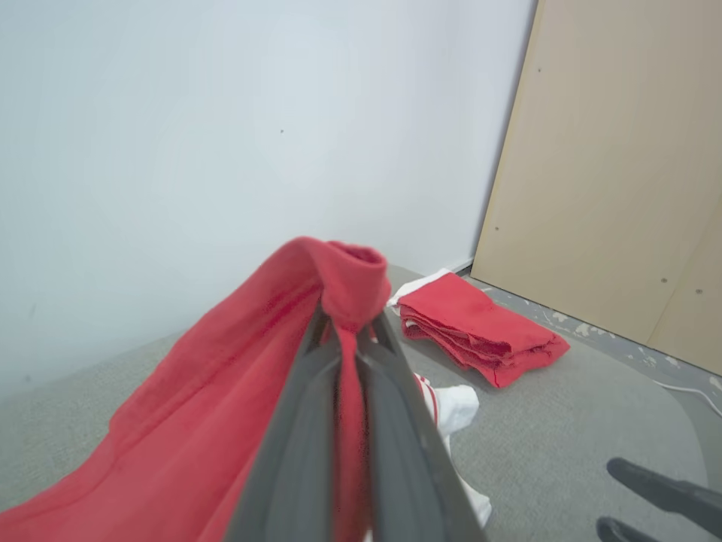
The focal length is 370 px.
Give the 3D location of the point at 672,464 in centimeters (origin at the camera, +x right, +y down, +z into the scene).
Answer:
(30.5, 19.0, 35.3)

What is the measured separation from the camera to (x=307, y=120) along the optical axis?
64.6 centimetres

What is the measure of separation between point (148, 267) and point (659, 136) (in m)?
1.23

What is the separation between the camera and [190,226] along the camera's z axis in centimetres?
53.8

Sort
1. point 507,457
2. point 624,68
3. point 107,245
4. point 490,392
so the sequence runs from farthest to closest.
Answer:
point 624,68
point 107,245
point 490,392
point 507,457

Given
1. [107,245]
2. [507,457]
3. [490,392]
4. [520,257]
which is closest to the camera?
[507,457]

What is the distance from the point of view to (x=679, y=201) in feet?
3.22

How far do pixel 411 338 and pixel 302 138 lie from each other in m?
0.41

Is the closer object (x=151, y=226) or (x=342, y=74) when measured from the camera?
(x=151, y=226)

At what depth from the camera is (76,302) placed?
0.44 m

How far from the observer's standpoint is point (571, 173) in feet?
3.74

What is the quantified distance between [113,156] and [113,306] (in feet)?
0.68

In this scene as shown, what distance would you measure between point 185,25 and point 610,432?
2.235ft

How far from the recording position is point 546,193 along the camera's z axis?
1.21m

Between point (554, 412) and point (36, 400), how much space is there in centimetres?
48.9

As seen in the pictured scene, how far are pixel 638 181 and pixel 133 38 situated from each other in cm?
120.1

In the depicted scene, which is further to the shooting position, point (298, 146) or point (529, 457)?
point (298, 146)

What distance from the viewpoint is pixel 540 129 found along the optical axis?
117.1cm

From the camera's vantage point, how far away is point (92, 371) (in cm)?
31.5

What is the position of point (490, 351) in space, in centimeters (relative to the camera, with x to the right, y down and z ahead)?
(13.7, 8.5, 39.3)

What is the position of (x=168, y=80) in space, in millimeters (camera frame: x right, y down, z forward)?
(-248, -246, 452)

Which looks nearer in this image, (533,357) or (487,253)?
(533,357)

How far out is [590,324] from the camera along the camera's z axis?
3.926 ft
